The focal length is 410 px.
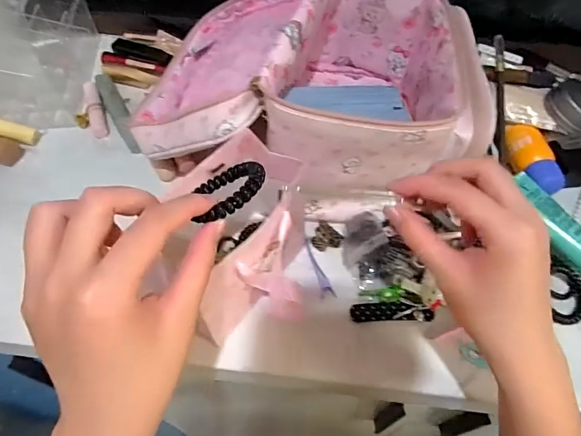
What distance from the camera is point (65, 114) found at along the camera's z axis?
1.586 feet

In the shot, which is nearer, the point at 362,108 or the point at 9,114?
the point at 362,108

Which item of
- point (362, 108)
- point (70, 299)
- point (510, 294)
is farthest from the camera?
point (362, 108)

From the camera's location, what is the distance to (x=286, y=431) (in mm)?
1262

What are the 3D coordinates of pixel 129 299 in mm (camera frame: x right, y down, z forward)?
(-67, 33, 176)

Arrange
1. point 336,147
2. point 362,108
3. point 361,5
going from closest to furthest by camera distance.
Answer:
1. point 336,147
2. point 362,108
3. point 361,5

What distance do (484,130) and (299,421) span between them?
1.17m

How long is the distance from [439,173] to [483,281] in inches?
2.62

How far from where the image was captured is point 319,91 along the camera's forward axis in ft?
1.29

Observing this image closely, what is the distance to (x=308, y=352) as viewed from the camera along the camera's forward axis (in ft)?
1.13

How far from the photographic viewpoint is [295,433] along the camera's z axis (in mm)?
1262

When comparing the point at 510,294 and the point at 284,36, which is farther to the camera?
the point at 284,36

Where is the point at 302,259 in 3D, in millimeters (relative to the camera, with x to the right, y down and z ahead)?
(12, 38, 383)

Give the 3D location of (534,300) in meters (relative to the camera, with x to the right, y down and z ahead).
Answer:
(0.133, 0.044, 0.222)

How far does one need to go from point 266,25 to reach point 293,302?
28.8 centimetres

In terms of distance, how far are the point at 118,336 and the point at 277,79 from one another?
0.23 meters

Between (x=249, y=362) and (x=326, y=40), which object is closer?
(x=249, y=362)

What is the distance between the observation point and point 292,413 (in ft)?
4.18

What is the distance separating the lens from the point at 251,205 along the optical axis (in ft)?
1.12

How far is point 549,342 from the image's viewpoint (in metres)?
0.23

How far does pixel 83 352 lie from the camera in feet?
0.59

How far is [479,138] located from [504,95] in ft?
0.49

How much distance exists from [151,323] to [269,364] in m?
0.17
